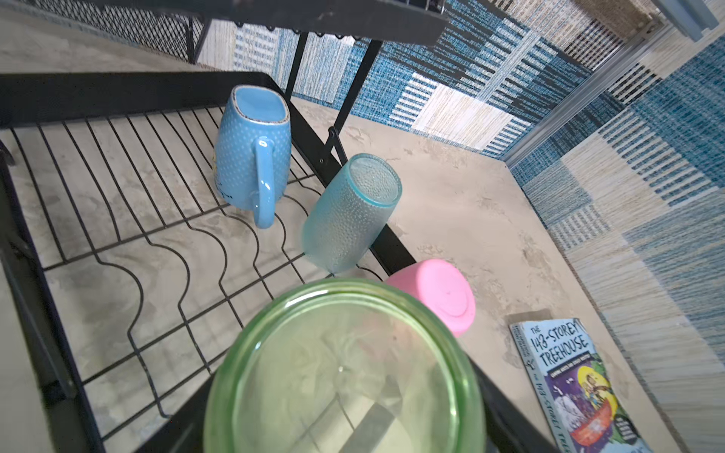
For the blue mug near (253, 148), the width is 7.2cm.
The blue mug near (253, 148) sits 22.9cm from the camera.
